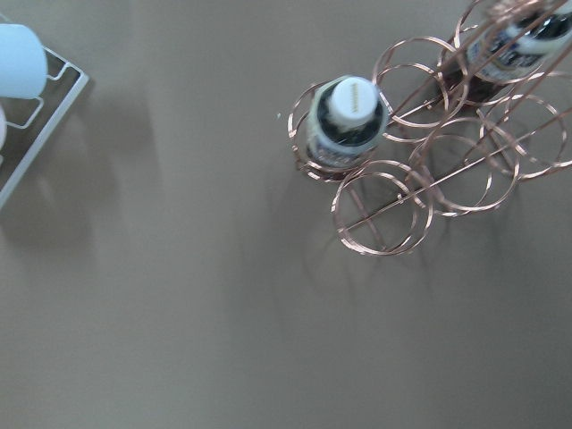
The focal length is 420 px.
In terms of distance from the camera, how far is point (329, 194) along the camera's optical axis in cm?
49.5

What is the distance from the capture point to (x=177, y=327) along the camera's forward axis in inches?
19.32

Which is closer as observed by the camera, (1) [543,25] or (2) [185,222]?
(1) [543,25]

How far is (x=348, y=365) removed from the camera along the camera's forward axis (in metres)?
0.475

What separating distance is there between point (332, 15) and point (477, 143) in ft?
0.769

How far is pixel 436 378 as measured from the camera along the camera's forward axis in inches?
18.44

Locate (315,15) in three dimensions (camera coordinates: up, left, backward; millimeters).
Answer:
(250, -37, -515)

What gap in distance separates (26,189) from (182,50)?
26.1 centimetres

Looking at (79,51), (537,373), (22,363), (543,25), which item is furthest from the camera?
(79,51)

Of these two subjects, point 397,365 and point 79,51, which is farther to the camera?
point 79,51

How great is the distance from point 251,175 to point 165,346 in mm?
226

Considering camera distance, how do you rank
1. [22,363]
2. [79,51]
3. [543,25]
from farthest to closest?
1. [79,51]
2. [22,363]
3. [543,25]

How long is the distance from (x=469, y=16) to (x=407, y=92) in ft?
0.397

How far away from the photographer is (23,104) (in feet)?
1.697

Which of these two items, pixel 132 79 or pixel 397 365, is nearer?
pixel 397 365

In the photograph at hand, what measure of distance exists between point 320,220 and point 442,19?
0.944ft

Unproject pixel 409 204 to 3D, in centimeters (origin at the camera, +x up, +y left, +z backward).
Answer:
(1.5, -14.5, -48.8)

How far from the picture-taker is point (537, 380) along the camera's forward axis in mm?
461

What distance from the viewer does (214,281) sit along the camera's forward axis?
1.618 ft

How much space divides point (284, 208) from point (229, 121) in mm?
128

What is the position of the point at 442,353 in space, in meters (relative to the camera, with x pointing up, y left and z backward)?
(-0.155, -0.177, -0.470)

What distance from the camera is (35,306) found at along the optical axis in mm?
502

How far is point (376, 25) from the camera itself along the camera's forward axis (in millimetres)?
509
